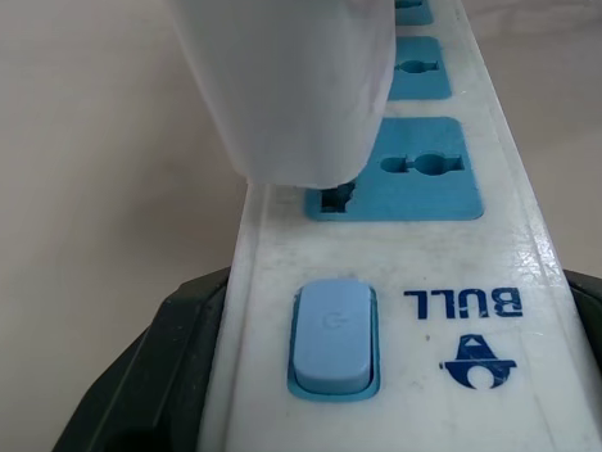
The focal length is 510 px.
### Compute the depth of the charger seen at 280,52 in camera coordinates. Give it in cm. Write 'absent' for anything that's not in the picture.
About 6.2cm.

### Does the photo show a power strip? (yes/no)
Yes.

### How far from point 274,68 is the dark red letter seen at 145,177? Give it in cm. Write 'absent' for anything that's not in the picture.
absent

